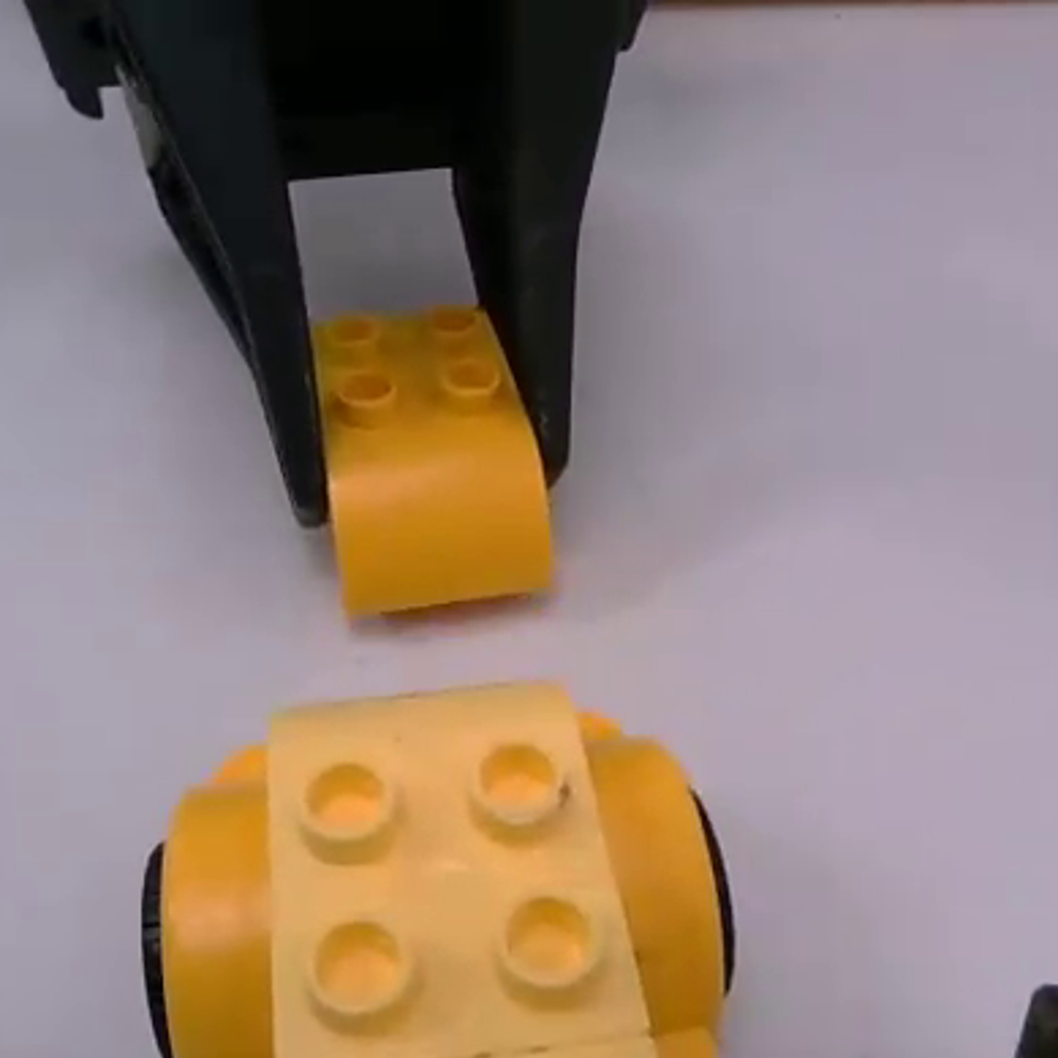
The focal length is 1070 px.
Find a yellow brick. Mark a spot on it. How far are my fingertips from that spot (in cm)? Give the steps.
Where the fingertips would meet: at (495, 1056), depth ≈ 9.5 cm
Yellow brick: at (450, 926), depth ≈ 9.6 cm
Ahead = object depth − fingertip depth = 9.6 − 9.5 = 0.1 cm
Right of the fingertips ≈ -0.4 cm
Down from the fingertips ≈ -1.1 cm
Straight-line distance = √(ahead² + right² + down²) = √(0.1² + (-0.4)² + (-1.1)²) = 1.2 cm
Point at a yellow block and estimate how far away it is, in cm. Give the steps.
Position in the image: (439, 501)
Opposite edges: (327, 470), (534, 441)
Size in pixels = √((534 − 327)² + (470 − 441)²) = 209 px
True size ≈ 3.1 cm
Distance = focal length × true size ÷ size in pixels = 1070 × 3.1 ÷ 209 = 15.9 cm
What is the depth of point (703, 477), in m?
0.192
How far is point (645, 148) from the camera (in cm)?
27.1
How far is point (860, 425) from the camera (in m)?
0.202
